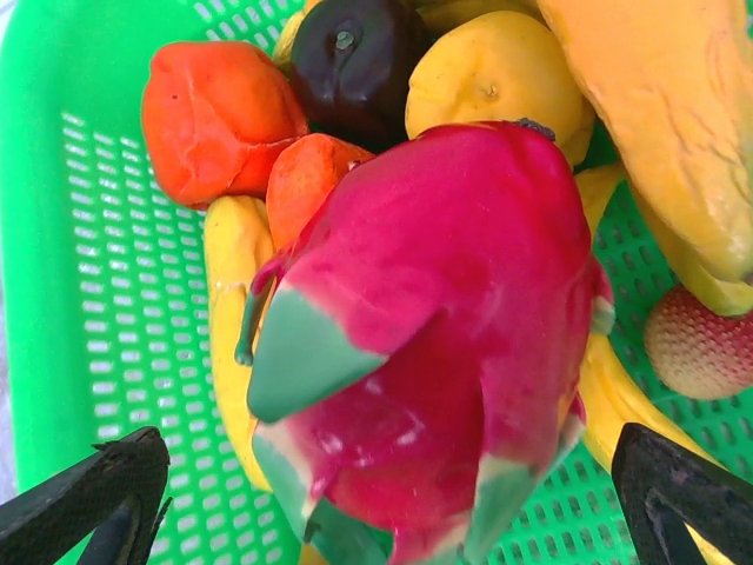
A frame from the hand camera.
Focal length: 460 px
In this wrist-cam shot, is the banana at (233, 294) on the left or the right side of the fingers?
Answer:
left
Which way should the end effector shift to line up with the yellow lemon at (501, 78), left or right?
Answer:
right
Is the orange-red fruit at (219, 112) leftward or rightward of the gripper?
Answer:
left
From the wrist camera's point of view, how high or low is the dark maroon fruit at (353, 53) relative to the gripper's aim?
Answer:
7.5 centimetres up
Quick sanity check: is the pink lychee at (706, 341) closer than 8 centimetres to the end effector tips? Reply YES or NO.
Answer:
NO
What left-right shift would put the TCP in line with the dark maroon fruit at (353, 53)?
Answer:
1.4 centimetres left
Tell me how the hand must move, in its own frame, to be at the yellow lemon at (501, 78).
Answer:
3.5 centimetres right / 6.8 centimetres up / 8.8 centimetres forward
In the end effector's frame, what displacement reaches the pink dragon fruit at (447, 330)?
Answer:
1.2 centimetres right / 2.2 centimetres up / 1.2 centimetres forward
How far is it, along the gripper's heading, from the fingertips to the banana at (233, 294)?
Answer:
9.1 centimetres
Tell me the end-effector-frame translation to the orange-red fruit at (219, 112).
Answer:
6.8 centimetres left / 5.4 centimetres up / 12.2 centimetres forward
